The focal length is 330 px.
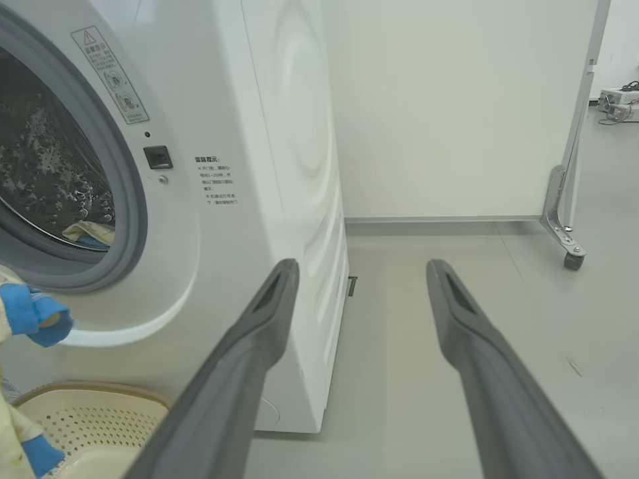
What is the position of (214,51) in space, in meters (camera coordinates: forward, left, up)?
(0.249, 0.075, 0.134)

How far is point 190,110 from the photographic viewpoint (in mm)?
270

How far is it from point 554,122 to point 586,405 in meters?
0.669

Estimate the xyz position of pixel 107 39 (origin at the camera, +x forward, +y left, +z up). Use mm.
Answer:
(267, 162, 152)

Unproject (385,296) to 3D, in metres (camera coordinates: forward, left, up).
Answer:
(0.808, -0.162, -0.143)

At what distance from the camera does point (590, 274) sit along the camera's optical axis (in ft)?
2.517

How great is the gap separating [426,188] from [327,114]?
1.386ft

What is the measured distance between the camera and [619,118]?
2.402 meters

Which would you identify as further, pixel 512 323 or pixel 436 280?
pixel 512 323

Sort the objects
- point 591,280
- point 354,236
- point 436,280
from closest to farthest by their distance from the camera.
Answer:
1. point 436,280
2. point 591,280
3. point 354,236

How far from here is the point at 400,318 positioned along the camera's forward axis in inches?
28.64

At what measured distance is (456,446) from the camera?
458mm

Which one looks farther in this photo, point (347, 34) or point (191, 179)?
point (347, 34)

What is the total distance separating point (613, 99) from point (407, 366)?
3.521 meters

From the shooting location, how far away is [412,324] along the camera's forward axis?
70.3 centimetres

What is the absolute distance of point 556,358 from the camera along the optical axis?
0.566 m

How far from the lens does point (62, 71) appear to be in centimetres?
28.9

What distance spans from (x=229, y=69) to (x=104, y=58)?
0.354ft

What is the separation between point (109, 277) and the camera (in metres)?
0.393

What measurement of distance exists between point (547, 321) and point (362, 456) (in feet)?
1.604

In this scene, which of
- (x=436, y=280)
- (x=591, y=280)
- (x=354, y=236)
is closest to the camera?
(x=436, y=280)

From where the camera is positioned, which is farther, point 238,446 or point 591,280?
point 591,280

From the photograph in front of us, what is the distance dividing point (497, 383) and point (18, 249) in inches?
23.53
